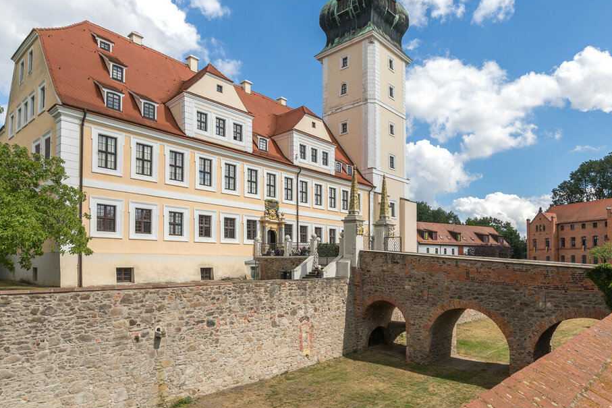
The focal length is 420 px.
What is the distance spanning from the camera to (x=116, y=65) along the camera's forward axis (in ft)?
73.3

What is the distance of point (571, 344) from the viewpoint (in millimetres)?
3425

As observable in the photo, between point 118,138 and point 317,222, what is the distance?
14404 mm

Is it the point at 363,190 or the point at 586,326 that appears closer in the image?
the point at 586,326

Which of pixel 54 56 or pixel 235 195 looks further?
pixel 235 195

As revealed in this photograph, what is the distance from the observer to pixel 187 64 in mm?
28443

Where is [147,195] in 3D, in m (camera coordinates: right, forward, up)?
(-7.67, 20.99, 0.44)

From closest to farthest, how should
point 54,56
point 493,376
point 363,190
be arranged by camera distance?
point 493,376, point 54,56, point 363,190

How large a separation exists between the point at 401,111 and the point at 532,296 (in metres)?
25.6

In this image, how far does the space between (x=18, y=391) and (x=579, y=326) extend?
25963mm

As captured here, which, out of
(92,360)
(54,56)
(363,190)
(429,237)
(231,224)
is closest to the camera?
(92,360)

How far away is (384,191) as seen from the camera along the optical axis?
22.2 m

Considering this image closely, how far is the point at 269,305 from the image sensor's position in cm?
1615

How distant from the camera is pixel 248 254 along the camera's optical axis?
988 inches

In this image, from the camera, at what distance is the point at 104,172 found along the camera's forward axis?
19663 millimetres

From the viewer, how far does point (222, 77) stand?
25369mm

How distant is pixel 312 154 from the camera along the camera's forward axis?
30298 mm

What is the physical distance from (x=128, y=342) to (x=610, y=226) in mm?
64853

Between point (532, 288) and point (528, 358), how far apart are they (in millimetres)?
2516

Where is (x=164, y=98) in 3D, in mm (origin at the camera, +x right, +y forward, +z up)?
(-7996, 24310, 6029)

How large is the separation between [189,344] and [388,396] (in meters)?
6.91

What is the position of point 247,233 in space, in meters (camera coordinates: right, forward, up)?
(-3.40, 25.31, -1.75)

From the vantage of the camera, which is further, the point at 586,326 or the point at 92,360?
the point at 586,326
